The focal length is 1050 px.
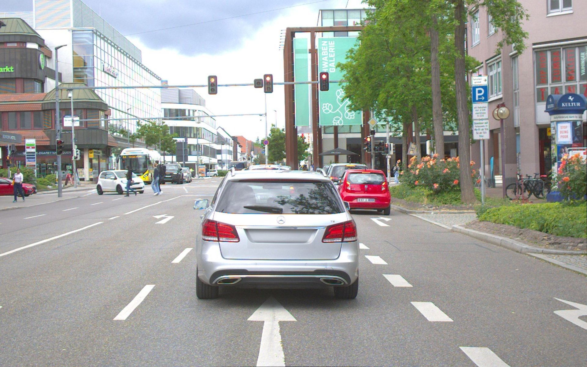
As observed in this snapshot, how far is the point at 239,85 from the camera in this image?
57673 millimetres

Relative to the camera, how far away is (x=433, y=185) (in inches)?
1487

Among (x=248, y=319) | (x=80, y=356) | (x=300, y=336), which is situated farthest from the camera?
(x=248, y=319)

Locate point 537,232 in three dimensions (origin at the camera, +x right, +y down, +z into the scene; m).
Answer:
(4.75, 1.02, 20.24)

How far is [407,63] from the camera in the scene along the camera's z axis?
44443mm

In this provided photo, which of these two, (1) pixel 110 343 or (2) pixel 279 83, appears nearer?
(1) pixel 110 343

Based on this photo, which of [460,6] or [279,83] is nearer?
[460,6]

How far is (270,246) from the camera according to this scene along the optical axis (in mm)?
10868

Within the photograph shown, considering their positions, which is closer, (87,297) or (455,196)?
(87,297)

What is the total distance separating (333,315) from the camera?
428 inches

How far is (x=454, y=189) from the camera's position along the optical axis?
37.5m

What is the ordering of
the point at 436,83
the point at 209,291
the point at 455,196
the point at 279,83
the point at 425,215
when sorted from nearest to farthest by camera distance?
1. the point at 209,291
2. the point at 425,215
3. the point at 455,196
4. the point at 436,83
5. the point at 279,83

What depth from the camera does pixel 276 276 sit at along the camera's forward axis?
10.8 m

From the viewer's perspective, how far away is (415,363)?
8.34m

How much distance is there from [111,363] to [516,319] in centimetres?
447

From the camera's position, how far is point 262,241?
35.1 feet

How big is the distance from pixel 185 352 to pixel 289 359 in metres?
0.93

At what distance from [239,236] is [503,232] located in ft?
42.1

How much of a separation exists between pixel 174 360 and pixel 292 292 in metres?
2.64

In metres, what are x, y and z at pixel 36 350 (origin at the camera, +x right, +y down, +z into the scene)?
(-2.11, 1.40, 8.68)

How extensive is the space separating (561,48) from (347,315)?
4291cm

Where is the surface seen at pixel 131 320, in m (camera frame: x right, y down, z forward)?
(-1.59, 1.38, 10.39)

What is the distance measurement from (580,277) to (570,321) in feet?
15.1
